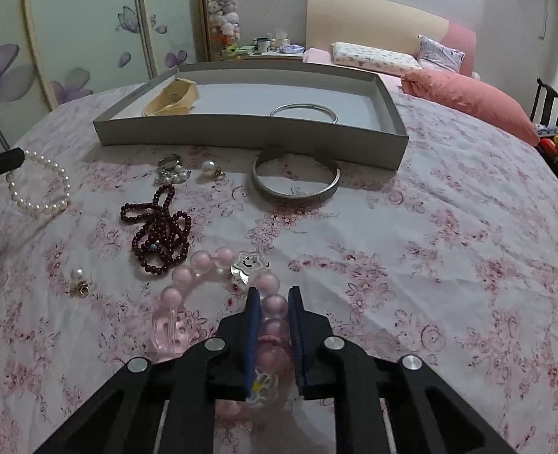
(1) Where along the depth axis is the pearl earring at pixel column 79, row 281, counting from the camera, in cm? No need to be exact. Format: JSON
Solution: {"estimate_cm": 13}
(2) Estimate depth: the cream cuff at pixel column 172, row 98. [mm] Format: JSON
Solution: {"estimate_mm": 275}
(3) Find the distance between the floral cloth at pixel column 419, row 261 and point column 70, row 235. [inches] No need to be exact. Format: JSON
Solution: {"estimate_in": 10}
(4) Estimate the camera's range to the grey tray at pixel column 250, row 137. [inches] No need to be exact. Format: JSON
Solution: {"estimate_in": 8}
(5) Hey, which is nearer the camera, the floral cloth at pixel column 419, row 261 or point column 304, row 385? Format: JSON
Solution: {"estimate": "point column 304, row 385"}
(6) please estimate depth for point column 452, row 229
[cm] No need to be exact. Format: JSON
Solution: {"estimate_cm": 16}
